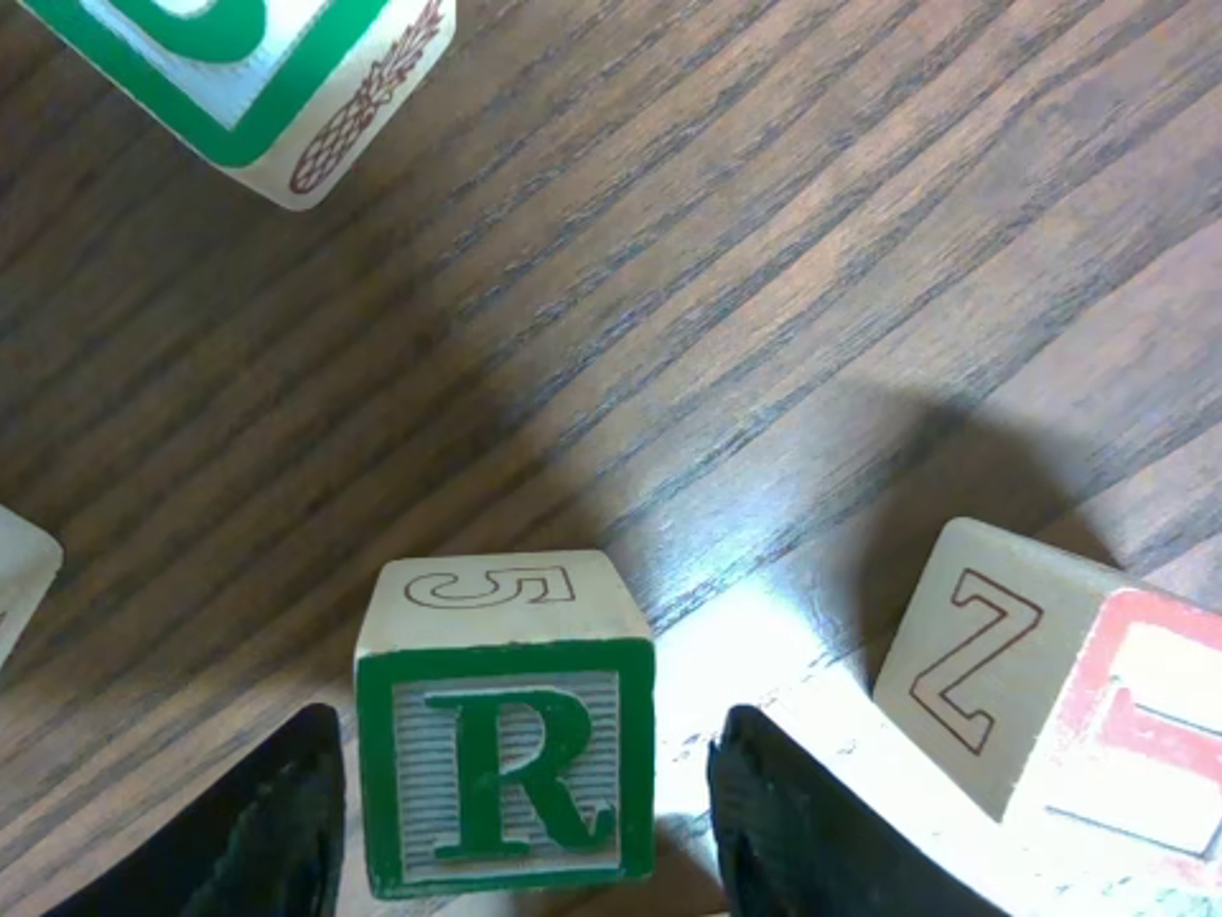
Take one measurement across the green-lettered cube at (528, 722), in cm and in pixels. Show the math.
Real size ~ 2.9 cm
Edge pixels: (361, 731), (653, 716)
Size in the image = sqrt((653 - 361)**2 + (731 - 716)**2) = 292 px
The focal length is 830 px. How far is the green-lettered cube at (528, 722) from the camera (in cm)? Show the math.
Depth = focal length * real size / size in the image = 830 * 2.9 / 292 = 8.2 cm
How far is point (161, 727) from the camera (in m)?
0.110
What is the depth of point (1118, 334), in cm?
11.0
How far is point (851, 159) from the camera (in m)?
0.103
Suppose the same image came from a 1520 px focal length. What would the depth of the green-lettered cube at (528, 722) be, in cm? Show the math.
Depth = focal length * real size / size in the image = 1520 * 2.9 / 292 = 15.1 cm
